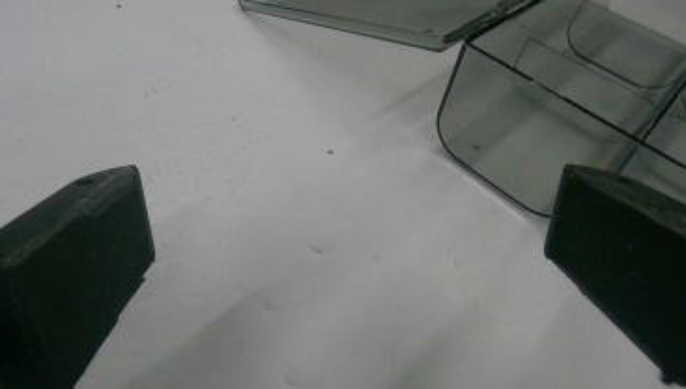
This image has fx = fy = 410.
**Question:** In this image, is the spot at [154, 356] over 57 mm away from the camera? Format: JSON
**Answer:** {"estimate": true}

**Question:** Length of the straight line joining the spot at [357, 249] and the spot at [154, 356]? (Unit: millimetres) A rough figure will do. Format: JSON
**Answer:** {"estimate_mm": 66}

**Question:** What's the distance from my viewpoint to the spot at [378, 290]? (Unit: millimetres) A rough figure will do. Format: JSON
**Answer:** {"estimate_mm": 124}

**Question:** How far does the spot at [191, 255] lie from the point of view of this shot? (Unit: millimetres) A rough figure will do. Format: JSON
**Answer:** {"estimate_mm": 122}

